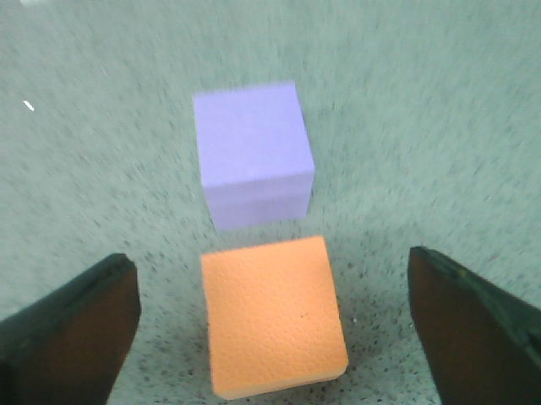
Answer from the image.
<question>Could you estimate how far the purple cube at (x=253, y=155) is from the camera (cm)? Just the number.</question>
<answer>22.2</answer>
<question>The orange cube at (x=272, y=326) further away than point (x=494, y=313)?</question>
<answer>yes</answer>
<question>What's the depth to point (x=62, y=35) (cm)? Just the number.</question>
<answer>34.9</answer>
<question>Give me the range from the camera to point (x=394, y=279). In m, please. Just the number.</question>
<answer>0.251</answer>
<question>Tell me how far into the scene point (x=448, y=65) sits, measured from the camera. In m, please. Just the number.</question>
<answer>0.332</answer>
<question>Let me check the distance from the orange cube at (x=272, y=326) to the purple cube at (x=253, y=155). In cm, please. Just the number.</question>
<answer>8.8</answer>
